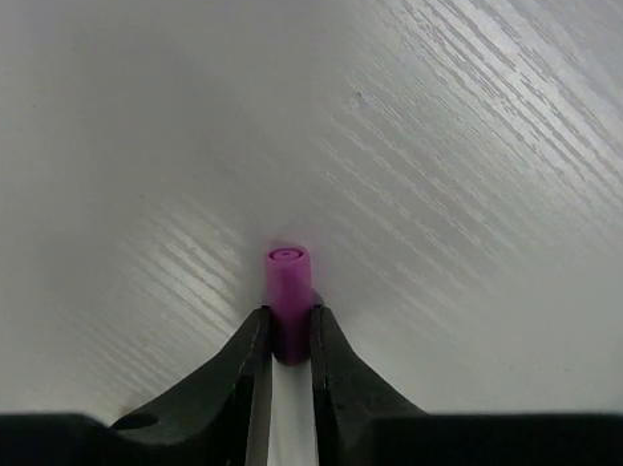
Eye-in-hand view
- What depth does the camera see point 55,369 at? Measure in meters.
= 0.158
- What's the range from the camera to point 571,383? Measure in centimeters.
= 16.2
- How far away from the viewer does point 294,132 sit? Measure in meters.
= 0.133
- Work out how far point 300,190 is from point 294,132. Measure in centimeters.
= 1.5
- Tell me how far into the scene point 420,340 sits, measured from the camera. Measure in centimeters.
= 15.6
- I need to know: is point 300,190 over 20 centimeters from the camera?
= Nope.
